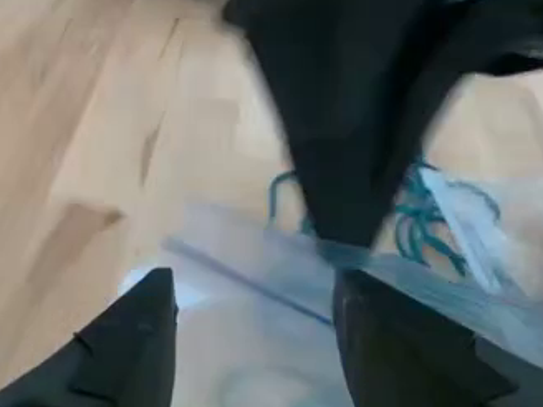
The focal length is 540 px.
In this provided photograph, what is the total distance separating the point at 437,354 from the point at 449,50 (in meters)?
0.096

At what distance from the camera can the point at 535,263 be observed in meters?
0.327

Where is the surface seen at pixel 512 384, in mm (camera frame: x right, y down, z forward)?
(28, 21, 67)

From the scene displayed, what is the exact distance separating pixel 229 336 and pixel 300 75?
13.6 centimetres

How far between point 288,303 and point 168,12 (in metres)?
0.236

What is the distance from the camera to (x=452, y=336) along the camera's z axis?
7.9cm

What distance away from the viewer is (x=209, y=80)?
34.6cm

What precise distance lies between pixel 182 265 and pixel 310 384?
0.259ft

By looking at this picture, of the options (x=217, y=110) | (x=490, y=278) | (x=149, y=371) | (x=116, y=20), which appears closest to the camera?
(x=149, y=371)

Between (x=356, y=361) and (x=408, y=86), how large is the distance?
0.266 feet

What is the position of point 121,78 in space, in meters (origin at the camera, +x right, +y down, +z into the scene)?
(-0.092, -0.077, 0.323)

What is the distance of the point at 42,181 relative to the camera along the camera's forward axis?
0.258 m

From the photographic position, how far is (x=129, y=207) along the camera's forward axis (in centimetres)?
26.5

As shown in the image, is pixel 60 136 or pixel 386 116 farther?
pixel 60 136

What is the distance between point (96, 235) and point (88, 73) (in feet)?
0.391

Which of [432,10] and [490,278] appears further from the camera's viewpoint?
[490,278]

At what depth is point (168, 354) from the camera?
0.091 m

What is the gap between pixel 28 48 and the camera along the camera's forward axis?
0.314m

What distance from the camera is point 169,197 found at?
27.7cm

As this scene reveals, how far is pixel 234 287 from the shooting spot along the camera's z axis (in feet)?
0.841

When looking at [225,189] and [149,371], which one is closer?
[149,371]

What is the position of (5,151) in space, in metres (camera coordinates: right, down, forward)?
(-0.136, -0.027, 0.262)

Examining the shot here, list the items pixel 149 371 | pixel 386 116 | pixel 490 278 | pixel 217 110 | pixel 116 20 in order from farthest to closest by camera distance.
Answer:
pixel 116 20 > pixel 217 110 > pixel 490 278 > pixel 386 116 > pixel 149 371
